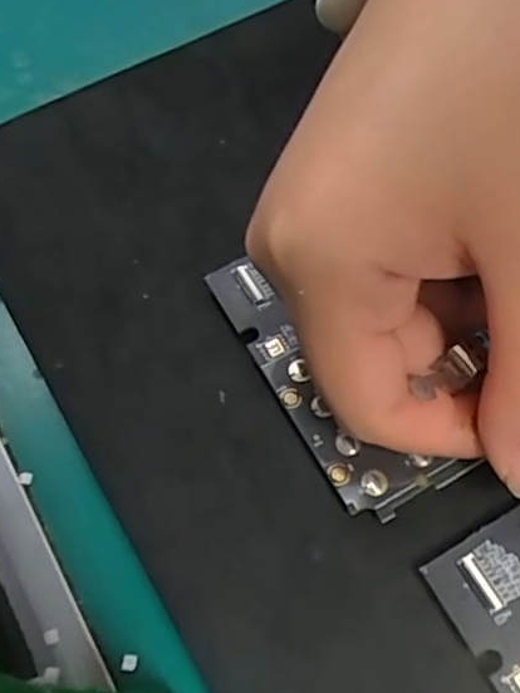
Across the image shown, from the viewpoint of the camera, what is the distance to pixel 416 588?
154mm

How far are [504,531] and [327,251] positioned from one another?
0.252 ft

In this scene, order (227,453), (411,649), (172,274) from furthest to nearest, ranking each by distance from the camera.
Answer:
1. (172,274)
2. (227,453)
3. (411,649)

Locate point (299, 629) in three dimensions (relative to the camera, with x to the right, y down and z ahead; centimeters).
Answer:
(0.9, 6.2, 15.3)

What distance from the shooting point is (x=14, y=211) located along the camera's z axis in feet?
0.703

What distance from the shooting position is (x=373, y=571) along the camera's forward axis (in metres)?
0.157

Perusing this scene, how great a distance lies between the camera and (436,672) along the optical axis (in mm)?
146

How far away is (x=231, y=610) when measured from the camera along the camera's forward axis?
0.511 ft

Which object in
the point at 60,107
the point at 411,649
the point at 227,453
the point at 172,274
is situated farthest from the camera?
the point at 60,107

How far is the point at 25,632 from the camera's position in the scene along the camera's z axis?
7.08 inches

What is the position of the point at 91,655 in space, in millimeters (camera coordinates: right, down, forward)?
(-41, 76, 176)

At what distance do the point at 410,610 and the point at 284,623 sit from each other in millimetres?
28

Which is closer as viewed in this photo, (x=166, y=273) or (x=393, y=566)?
(x=393, y=566)

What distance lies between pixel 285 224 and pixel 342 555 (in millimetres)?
77

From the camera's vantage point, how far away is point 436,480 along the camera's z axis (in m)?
0.161

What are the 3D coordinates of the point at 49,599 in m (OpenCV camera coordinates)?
(-0.053, 0.065, 0.183)

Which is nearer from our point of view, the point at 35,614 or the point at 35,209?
the point at 35,614

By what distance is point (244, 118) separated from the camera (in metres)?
0.224

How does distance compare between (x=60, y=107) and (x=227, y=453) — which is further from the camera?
(x=60, y=107)

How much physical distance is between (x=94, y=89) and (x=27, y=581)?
0.509 feet

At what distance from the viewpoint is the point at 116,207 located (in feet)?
0.690

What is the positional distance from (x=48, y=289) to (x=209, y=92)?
8.6 centimetres
